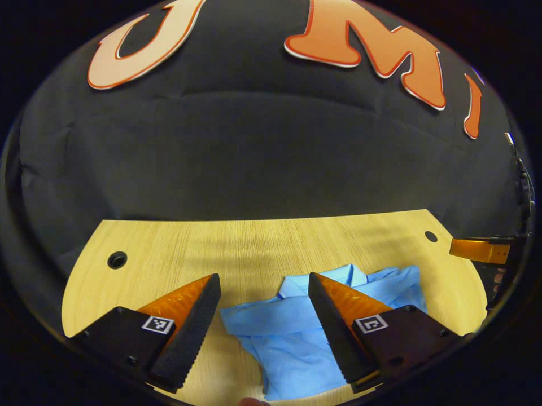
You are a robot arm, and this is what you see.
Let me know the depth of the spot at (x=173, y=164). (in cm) 26.4 centimetres
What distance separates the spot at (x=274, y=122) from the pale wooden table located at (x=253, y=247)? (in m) 0.256 metres
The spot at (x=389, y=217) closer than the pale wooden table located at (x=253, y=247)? no
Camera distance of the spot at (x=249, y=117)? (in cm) 22.9 centimetres
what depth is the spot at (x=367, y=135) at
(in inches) 11.2 inches
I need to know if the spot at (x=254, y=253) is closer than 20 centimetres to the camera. no
